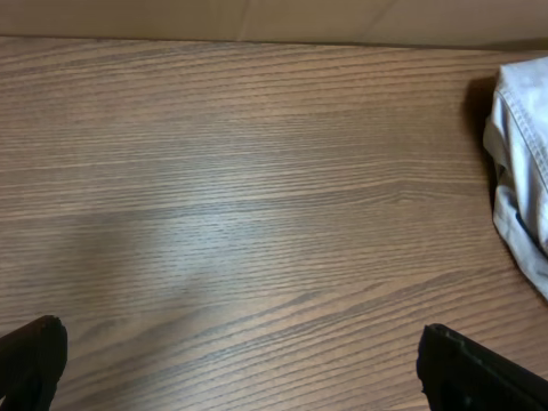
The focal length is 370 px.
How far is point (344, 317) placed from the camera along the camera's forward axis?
366 mm

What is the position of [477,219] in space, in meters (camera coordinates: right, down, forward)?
(0.225, 0.016, 0.429)

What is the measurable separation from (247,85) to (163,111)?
0.287ft

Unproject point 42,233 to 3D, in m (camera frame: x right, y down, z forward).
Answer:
(-0.195, 0.024, 0.297)

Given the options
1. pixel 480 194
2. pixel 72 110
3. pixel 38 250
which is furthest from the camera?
pixel 480 194

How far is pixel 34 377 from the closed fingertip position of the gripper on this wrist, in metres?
0.048

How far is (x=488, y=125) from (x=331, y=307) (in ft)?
0.845

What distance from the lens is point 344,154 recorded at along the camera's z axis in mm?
391

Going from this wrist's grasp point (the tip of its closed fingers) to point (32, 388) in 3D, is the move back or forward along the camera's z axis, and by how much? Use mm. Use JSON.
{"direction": "back", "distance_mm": 17}

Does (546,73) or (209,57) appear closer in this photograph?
(209,57)

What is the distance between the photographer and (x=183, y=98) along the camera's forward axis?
1.145 ft

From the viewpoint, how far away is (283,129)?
375 millimetres

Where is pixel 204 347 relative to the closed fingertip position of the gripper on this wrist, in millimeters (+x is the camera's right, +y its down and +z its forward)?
(-53, 92, 229)

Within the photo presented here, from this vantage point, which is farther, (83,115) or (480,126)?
(480,126)

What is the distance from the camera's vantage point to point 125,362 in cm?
30.2

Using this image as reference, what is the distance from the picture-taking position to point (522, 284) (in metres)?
0.434

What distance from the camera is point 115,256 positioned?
0.312 m

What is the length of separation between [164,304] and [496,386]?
288 millimetres

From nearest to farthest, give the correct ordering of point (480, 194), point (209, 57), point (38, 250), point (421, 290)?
point (38, 250), point (209, 57), point (421, 290), point (480, 194)

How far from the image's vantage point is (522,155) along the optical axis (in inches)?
15.35

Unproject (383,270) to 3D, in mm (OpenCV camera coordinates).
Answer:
(110, 66, 386)

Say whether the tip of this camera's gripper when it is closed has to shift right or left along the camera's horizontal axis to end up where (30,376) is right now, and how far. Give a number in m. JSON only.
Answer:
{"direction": "left", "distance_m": 0.045}

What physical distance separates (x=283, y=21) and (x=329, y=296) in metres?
0.267

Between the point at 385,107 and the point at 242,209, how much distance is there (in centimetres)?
19.7

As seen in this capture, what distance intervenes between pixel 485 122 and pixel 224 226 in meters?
0.305

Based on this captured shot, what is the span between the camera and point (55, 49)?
1.050 feet

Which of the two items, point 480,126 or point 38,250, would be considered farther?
point 480,126
